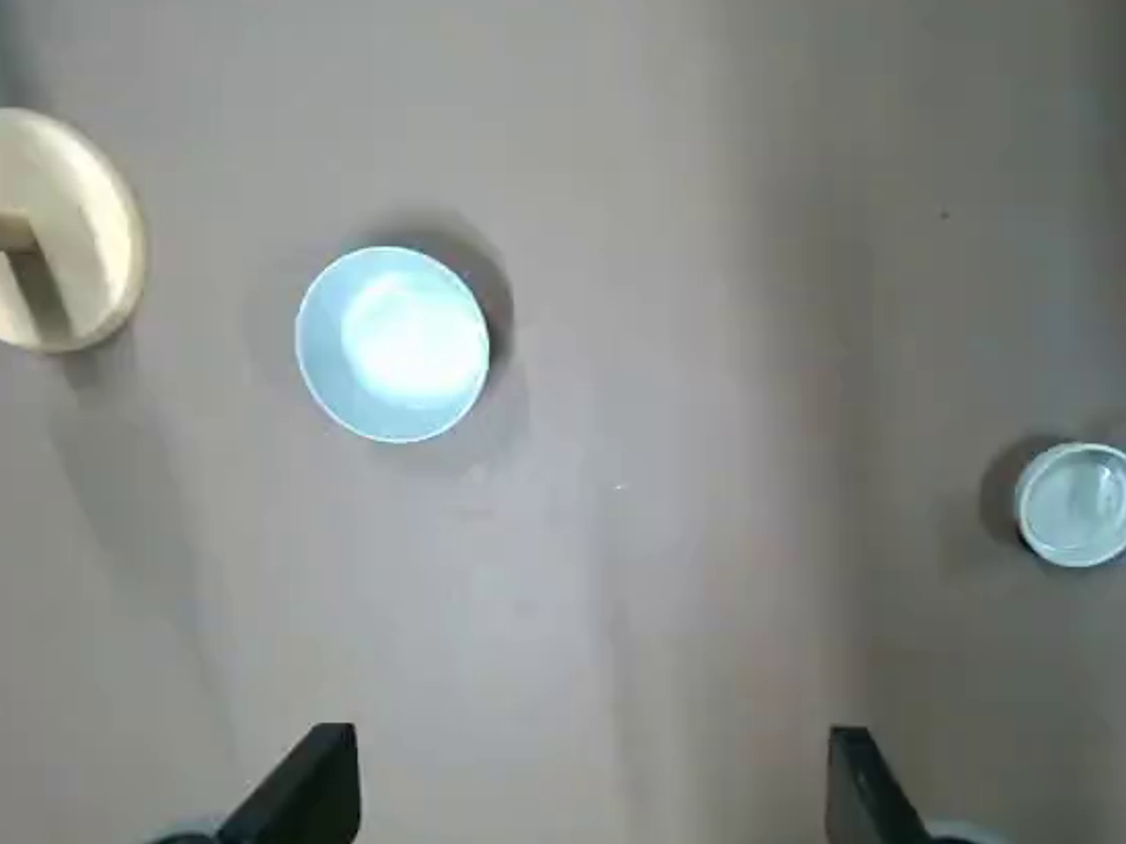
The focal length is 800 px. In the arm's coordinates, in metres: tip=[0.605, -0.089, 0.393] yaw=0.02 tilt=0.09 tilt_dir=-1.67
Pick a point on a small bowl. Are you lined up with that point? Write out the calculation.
Small bowl: pixel (393, 339)
Going straight down, the gripper lands at: (644, 426)
Offset right in the picture: about -0.166 m
Offset up in the picture: about 0.059 m
Picture right, in the arm's axes = (cos(yaw), sin(yaw)) = (cos(0.02), sin(0.02)) = (1.000, 0.020)
Picture up, in the arm's axes = (-sin(yaw), cos(yaw)) = (-0.020, 1.000)
Move = offset right * picture right + offset up * picture up = -0.166 * (1.000, 0.020) + 0.059 * (-0.020, 1.000) = (-0.167, 0.056) m
Goal = tip + move = (0.605, -0.089) + (-0.167, 0.056) = (0.438, -0.033) m
Distance to move = sqrt((-0.167)^2 + 0.056^2) = 0.176 m
Lined up (within 0.02 m)? 0.176 >= 0.02, so no
